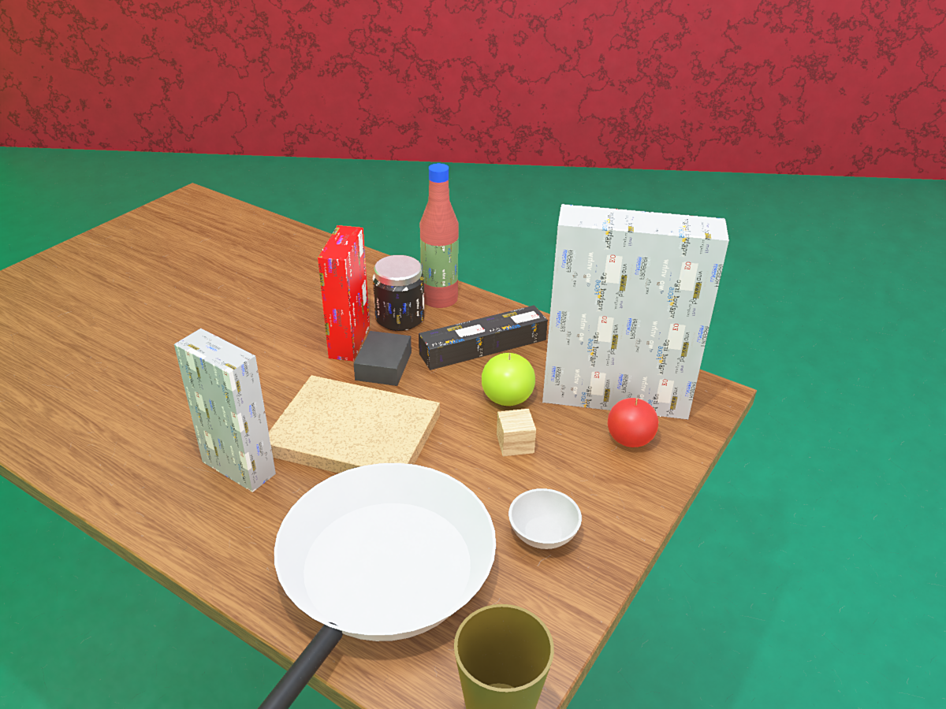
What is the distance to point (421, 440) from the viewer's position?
108.6 cm

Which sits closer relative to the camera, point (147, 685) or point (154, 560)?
point (154, 560)

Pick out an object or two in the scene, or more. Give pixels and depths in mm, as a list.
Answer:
- box (631, 307): 1063 mm

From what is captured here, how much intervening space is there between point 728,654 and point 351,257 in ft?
4.019

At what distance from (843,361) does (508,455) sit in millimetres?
1914

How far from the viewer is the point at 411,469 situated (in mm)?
1011

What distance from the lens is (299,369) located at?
1.231 meters

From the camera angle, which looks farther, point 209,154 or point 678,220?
point 209,154

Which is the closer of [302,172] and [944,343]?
[944,343]

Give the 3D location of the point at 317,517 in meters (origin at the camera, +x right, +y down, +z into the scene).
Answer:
(-0.181, 0.189, 0.977)

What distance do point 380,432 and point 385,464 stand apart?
0.086 meters

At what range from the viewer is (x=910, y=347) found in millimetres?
2708

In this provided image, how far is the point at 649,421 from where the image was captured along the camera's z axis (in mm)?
1075

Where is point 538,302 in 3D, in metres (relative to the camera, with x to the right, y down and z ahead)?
(0.223, -0.180, 2.881)

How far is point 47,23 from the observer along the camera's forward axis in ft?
11.487

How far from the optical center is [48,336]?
1.284 meters

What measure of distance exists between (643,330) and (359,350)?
407mm

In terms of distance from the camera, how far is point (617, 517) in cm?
100.9
